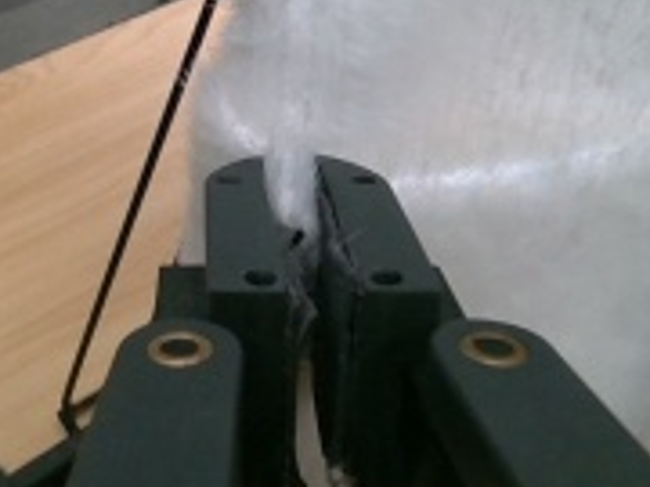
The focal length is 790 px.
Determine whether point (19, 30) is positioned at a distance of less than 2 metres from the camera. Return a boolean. True
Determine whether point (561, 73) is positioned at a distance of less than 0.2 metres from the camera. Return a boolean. True
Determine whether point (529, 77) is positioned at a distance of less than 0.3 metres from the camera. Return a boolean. True
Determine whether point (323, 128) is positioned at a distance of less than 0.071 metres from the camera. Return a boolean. False
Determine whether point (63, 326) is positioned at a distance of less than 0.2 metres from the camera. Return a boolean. False
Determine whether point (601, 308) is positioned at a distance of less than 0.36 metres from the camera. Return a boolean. True
